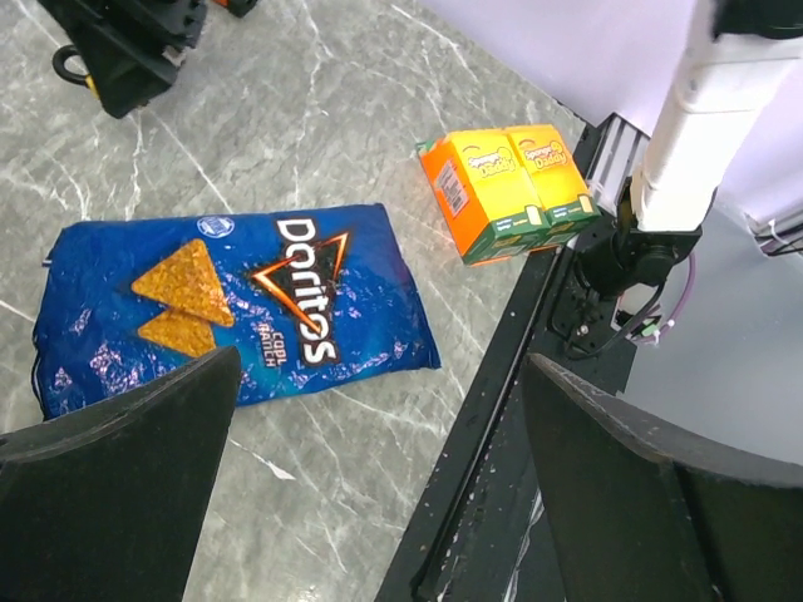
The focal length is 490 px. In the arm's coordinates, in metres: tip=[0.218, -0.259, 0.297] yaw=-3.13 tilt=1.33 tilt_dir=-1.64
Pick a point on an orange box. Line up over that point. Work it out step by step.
Orange box: pixel (508, 188)
Where the gripper would land: (277, 466)
Offset right in the picture ≈ 0.189 m
Offset up in the picture ≈ 0.270 m
Picture right, in the arm's axes = (cos(yaw), sin(yaw)) = (cos(-3.13), sin(-3.13)) = (-1.000, -0.012)
Picture up, in the arm's axes = (-sin(yaw), cos(yaw)) = (0.012, -1.000)
Move = offset right × picture right + offset up × picture up = 0.189 × (-1.000, -0.012) + 0.270 × (0.012, -1.000) = (-0.186, -0.272) m
Target = tip + move = (0.218, -0.259) + (-0.186, -0.272) = (0.032, -0.531) m
Distance to move = √((-0.186)² + (-0.272)²) = 0.330 m
Lined up before the move (within 0.02 m)? 0.330 ≥ 0.02, so no
